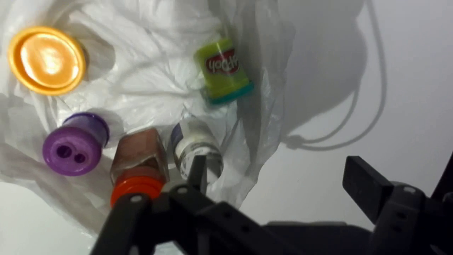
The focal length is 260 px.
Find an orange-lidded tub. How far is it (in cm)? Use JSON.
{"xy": [48, 61], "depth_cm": 20.0}
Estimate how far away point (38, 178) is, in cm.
21.6
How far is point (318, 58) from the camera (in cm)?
32.2
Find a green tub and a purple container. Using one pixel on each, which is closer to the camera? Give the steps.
Green tub: at (223, 70), depth ≈ 24.8 cm
Purple container: at (72, 150), depth ≈ 22.1 cm
Comparison: 22.1 < 24.8
Closer: purple container
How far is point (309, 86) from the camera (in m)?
0.33
